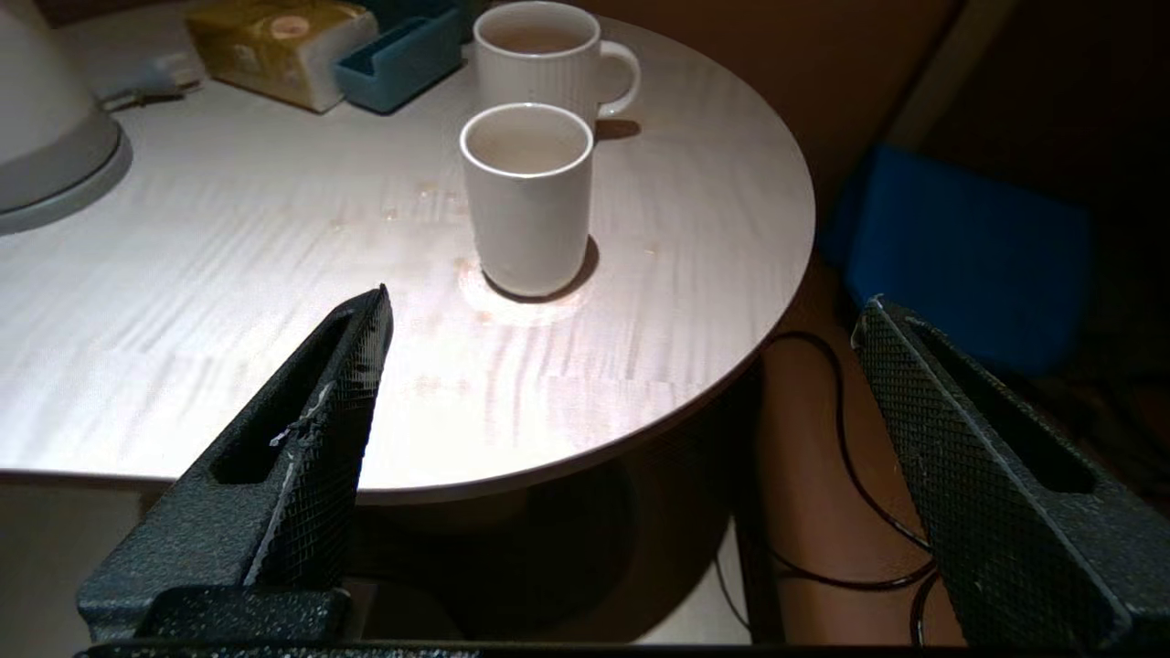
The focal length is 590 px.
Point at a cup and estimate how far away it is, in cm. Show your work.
Pixel: (526, 140)
Opposite edges: (526, 103), (526, 295)
Apparent size = 295 - 103 = 192 px
True size ~ 11.4 cm
Depth = focal length * true size / apparent size = 590 * 11.4 / 192 = 35.0 cm
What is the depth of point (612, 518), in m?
0.952
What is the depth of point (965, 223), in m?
0.729
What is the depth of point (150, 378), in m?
0.341
